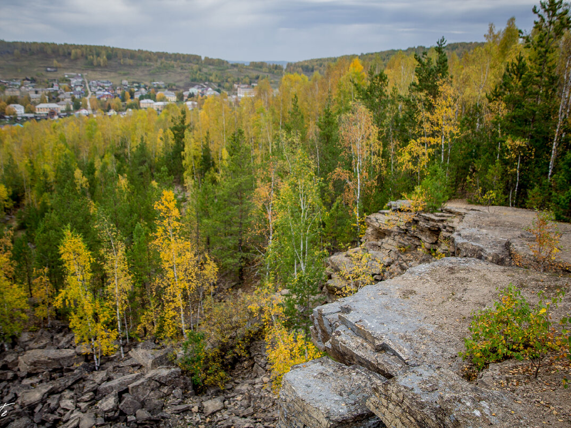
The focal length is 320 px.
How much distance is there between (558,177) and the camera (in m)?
15.2

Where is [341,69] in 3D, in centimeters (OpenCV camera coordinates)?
(813, -2103, 4637)

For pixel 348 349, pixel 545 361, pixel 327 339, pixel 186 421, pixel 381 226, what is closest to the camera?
pixel 545 361

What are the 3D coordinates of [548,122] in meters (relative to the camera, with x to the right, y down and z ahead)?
(14.49, -5.07, 18.05)

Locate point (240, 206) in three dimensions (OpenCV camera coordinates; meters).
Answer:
(-3.74, -0.64, 25.60)

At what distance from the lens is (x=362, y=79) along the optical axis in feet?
134

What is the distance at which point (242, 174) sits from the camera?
85.7 feet

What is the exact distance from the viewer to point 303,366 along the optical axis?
10.3 metres

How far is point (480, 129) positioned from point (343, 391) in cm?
2356

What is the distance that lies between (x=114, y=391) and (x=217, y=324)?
6.36m

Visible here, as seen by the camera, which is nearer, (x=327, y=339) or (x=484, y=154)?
(x=327, y=339)

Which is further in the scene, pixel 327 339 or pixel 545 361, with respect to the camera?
pixel 327 339

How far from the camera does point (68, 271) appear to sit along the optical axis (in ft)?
65.7

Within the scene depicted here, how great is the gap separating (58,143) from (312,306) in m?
59.1

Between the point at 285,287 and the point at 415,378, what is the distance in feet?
42.0

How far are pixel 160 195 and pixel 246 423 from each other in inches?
751

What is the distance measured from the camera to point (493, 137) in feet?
71.1

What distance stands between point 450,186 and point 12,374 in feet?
103

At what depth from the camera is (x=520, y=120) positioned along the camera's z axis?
18965 mm

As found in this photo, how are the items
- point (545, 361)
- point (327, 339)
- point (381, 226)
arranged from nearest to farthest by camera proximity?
point (545, 361), point (327, 339), point (381, 226)

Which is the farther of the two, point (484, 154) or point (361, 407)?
point (484, 154)

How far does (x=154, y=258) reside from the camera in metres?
22.2

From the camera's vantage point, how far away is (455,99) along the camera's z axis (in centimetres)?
2626
